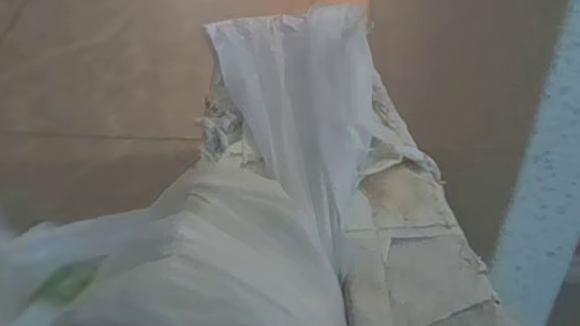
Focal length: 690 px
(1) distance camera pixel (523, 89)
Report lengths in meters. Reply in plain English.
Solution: It's 0.327m away.
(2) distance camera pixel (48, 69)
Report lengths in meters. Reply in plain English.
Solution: It's 1.274m away.
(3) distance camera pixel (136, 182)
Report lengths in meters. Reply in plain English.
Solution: It's 1.071m away.
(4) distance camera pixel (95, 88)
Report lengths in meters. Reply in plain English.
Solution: It's 1.241m away.
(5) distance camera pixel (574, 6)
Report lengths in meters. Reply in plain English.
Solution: It's 0.273m away.
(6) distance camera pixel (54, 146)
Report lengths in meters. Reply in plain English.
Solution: It's 1.120m away.
